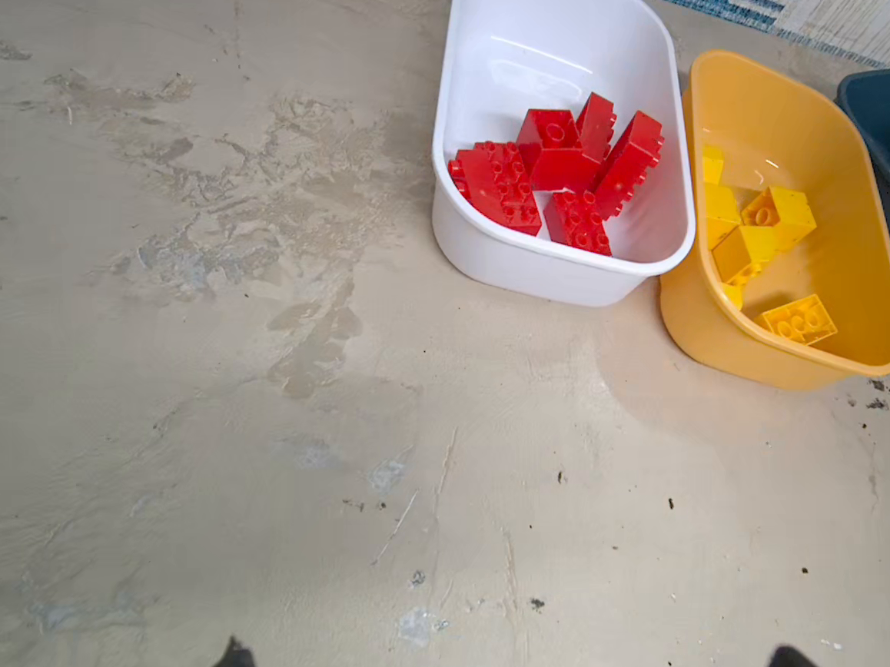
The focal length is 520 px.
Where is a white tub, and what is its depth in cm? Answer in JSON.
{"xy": [552, 36], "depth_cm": 41.3}
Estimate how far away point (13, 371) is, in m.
0.235
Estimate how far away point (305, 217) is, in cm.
30.9
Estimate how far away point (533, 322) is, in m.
0.332
